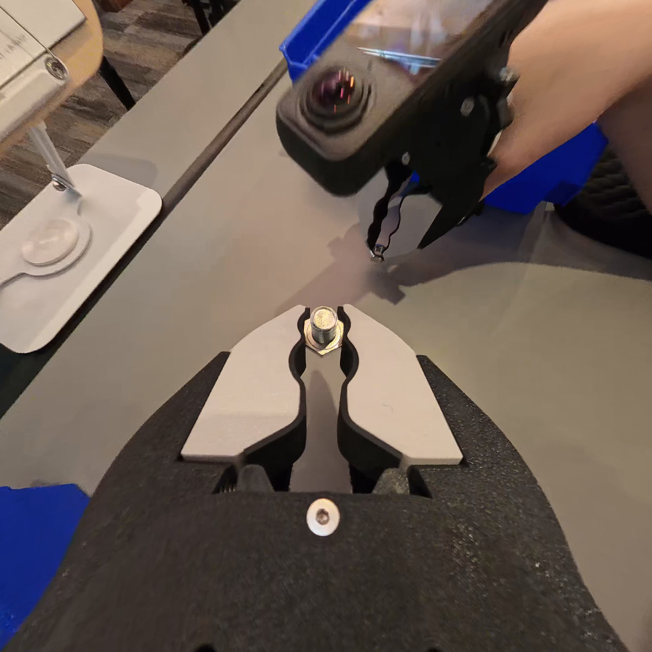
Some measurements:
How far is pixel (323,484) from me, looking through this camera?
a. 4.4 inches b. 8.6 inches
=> b
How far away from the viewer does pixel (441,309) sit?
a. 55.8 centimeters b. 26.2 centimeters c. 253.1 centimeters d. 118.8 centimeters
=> b
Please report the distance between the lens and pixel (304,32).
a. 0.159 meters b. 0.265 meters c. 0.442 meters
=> b
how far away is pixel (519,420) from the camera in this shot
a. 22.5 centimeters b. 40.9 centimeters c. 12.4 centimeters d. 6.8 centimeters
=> a
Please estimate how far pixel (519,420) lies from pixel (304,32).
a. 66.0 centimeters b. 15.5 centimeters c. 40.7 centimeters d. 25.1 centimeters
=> c
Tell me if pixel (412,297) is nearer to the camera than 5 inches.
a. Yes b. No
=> b
